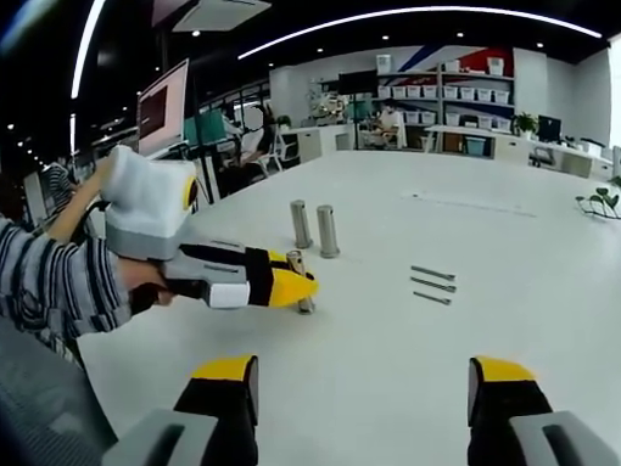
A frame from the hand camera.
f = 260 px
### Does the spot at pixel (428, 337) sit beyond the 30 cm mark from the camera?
No

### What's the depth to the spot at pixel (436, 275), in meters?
0.257 m

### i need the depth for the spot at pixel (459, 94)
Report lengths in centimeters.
385.4 cm

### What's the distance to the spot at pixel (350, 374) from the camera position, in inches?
6.7 in

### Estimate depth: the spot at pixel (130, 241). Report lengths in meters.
0.143 m

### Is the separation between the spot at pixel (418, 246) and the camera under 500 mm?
Yes

